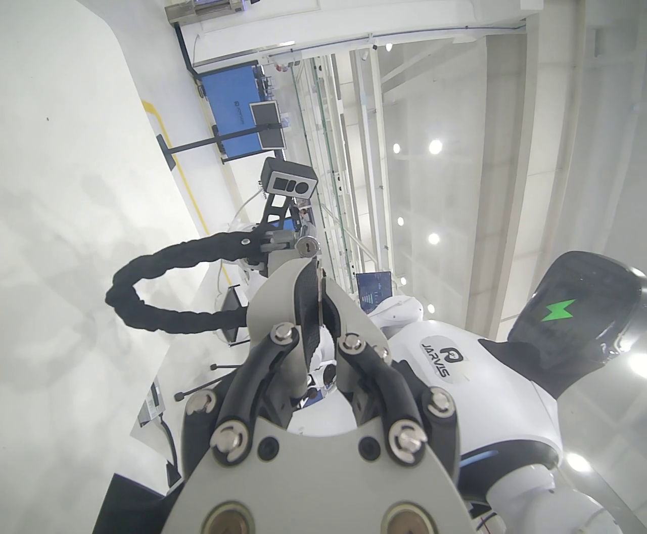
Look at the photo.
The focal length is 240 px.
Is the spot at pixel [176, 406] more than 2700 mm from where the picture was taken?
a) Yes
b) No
b)

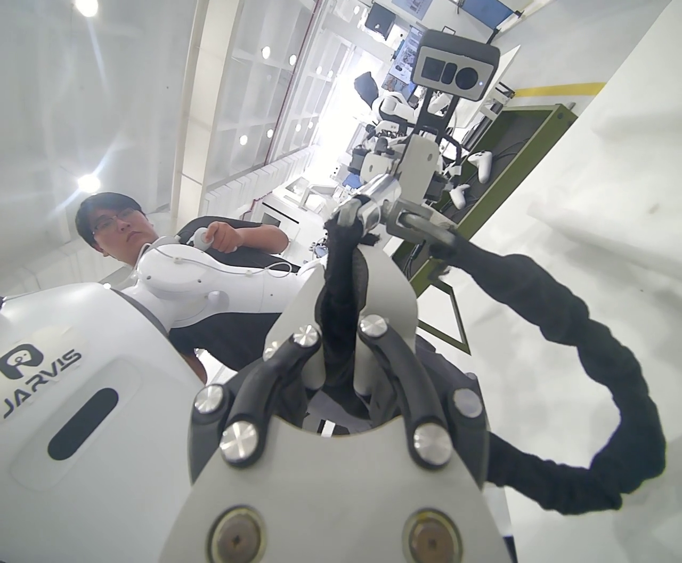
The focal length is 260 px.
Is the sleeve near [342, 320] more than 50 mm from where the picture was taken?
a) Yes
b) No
a)

